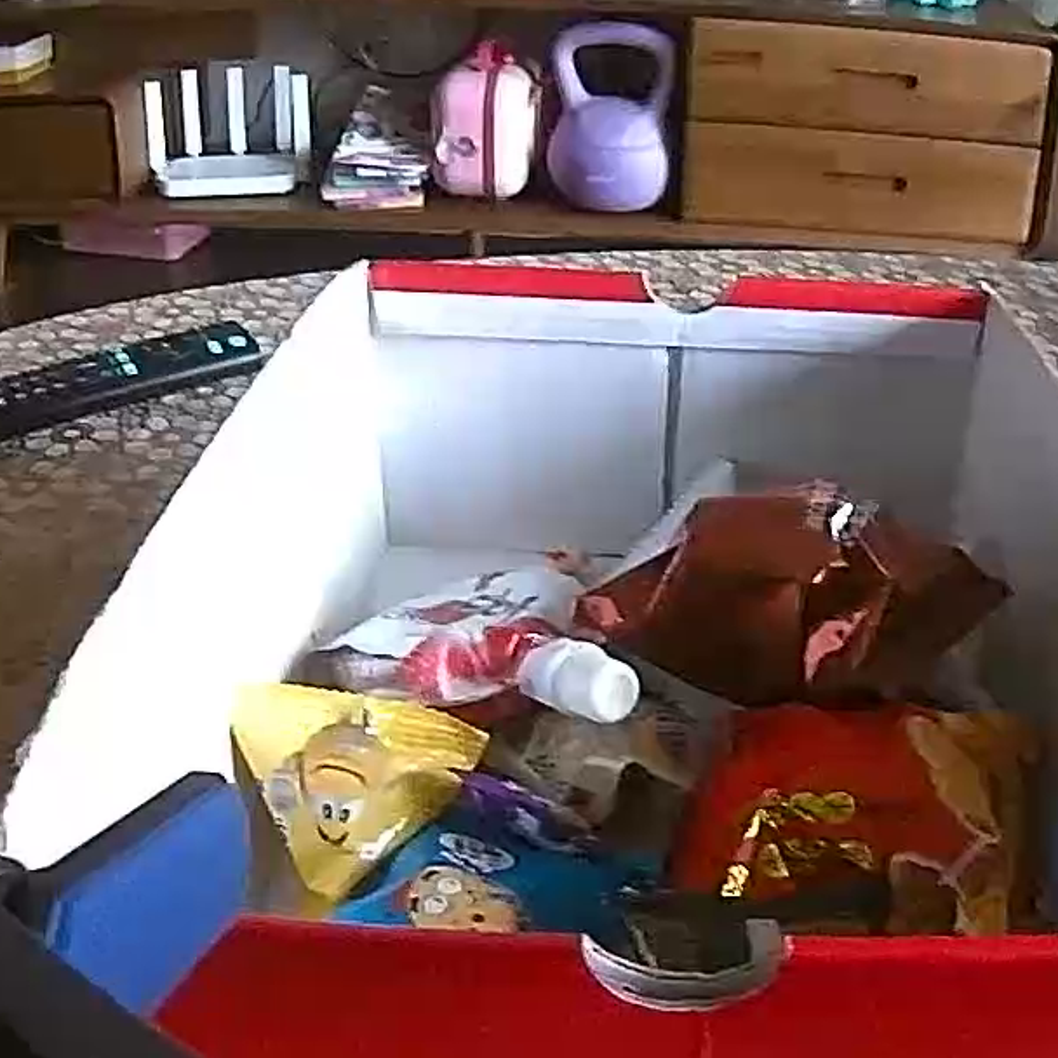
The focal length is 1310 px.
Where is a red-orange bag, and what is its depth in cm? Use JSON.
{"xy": [862, 810], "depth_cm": 27.1}
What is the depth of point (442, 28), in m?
1.867
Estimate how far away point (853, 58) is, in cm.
166.7
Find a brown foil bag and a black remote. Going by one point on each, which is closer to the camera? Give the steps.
Brown foil bag: pixel (792, 594), depth ≈ 31.7 cm
Black remote: pixel (86, 387), depth ≈ 53.1 cm
Compare the depths: 31.7 < 53.1
Answer: brown foil bag
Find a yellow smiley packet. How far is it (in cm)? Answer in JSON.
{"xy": [340, 776], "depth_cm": 29.2}
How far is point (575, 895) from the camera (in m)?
0.289
